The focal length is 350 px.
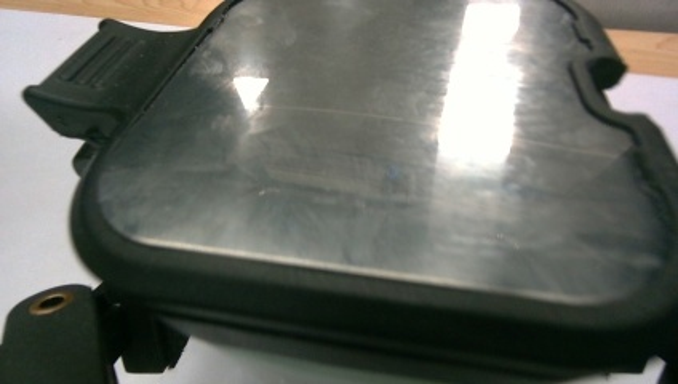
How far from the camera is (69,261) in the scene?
0.137 meters

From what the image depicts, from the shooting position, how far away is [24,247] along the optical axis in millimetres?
142

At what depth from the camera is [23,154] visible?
176 millimetres

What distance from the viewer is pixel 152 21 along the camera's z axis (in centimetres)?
29.3

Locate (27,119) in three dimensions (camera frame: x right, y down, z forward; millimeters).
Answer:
(-173, -40, 193)

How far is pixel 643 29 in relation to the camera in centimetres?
24.0

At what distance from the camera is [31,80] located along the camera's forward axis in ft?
0.709

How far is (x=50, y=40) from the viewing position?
0.805ft

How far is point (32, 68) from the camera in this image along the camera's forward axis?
0.225 m

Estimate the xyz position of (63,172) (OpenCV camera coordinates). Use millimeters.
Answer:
(-134, -10, 167)

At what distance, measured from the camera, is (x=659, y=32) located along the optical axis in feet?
0.774

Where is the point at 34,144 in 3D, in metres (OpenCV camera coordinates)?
(-0.159, -0.024, 0.180)
